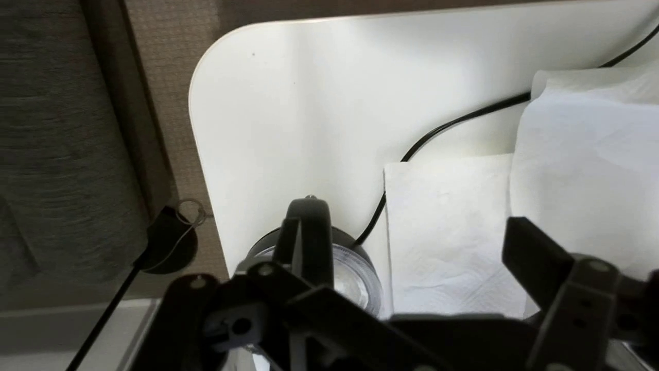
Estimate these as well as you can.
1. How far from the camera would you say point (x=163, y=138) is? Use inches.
The camera is 48.5in from point (x=163, y=138).
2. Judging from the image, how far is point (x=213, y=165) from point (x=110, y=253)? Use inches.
My estimate is 25.1in.
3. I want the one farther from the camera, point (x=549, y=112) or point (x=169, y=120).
Point (x=169, y=120) lies farther out.
